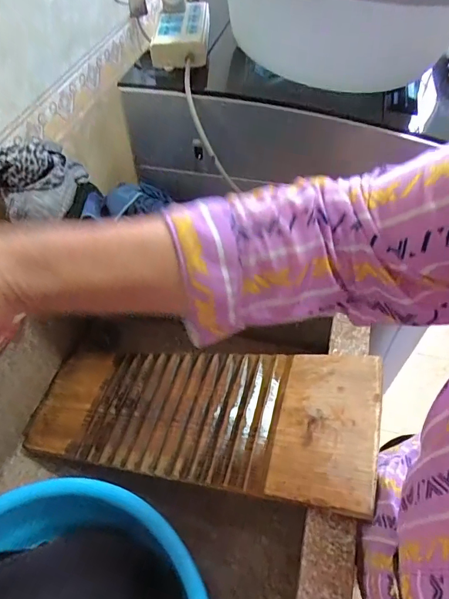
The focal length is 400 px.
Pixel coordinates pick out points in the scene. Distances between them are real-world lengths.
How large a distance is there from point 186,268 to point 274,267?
2.10 inches

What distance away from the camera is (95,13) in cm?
68.2

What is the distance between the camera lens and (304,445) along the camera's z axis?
1.418ft

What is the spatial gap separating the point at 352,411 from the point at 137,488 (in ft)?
1.087

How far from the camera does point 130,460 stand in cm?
51.7

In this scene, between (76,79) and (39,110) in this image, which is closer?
(39,110)

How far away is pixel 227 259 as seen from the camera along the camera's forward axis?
0.228 meters

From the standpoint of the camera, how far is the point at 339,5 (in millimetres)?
412

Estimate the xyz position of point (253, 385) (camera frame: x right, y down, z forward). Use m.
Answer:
(0.036, 0.109, 0.506)

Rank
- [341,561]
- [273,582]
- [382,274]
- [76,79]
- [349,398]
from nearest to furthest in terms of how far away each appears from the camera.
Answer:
[382,274]
[341,561]
[349,398]
[273,582]
[76,79]

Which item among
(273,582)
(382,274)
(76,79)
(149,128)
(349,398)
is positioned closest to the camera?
(382,274)

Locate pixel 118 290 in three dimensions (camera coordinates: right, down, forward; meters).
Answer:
(-0.058, -0.005, 0.219)

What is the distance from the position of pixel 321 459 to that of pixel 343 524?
0.063 meters

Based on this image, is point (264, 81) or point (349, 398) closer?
point (349, 398)

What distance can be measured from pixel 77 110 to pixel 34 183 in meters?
0.235

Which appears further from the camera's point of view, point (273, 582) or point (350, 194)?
point (273, 582)

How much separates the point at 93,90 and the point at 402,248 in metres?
0.677

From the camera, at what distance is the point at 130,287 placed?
219 mm

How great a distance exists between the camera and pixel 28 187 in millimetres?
516

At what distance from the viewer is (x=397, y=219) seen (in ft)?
0.702

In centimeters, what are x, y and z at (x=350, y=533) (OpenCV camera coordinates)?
(12.3, 22.9, 39.0)

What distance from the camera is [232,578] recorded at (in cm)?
51.1

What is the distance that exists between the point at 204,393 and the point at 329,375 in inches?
6.63
